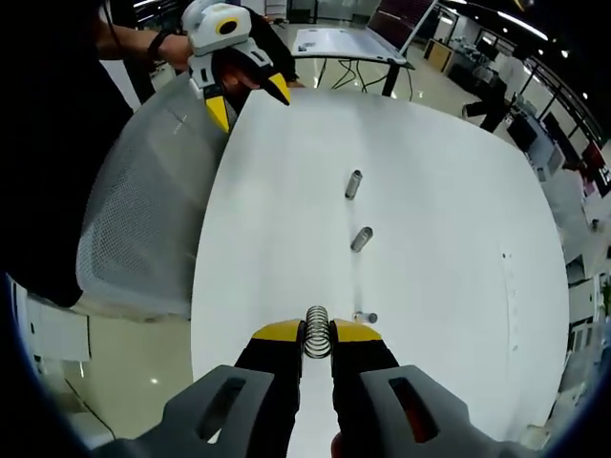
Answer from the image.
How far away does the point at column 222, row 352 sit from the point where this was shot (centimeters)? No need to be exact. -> Measured from the camera, the point at column 222, row 352 is 21 cm away.
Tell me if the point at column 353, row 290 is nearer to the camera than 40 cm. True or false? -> True.
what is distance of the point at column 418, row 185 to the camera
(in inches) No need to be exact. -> Seen from the camera, the point at column 418, row 185 lies at a depth of 13 in.
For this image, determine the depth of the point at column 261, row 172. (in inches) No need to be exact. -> The distance from the camera to the point at column 261, row 172 is 13 in.
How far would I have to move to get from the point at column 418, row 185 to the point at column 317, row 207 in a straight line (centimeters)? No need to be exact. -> Between the point at column 418, row 185 and the point at column 317, row 207, the distance is 20 cm.
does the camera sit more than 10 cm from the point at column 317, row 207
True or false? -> True.
